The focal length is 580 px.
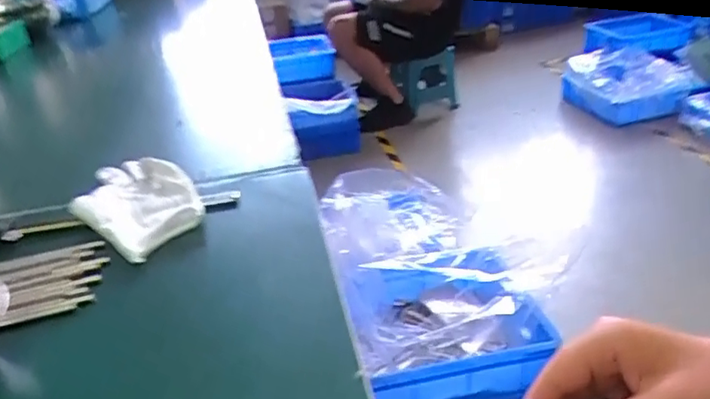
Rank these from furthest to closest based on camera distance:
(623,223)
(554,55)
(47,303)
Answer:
(554,55) > (623,223) > (47,303)

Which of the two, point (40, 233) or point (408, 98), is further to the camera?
point (408, 98)

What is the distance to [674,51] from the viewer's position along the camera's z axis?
2.107 meters

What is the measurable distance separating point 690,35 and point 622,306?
4.277 feet

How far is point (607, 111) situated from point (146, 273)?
5.790 feet

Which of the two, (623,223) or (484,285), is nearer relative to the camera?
(484,285)

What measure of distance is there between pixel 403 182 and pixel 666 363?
1432 mm

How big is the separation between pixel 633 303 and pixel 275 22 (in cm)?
142.8

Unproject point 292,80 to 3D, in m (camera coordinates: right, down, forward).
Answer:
(-0.215, -0.405, 1.985)

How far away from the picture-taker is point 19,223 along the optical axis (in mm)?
519

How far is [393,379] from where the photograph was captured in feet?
2.965

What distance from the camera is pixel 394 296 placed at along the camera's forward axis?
1.130 metres

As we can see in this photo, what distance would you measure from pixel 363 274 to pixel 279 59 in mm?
1037

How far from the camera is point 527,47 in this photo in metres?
1.863

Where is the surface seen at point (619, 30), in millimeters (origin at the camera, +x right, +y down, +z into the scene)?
(1004, -643, 2209)

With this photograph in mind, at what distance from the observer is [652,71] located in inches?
80.78

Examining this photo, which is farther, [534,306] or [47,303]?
[534,306]

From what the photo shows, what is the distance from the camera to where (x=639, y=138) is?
1.783 m

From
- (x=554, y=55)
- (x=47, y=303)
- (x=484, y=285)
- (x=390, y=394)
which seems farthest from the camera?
(x=554, y=55)

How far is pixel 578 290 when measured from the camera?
1.458m

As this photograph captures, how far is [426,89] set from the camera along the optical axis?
6.961 feet

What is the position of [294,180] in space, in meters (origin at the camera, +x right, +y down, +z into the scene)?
(-0.060, -0.019, 0.575)

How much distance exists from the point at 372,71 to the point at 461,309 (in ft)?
3.175
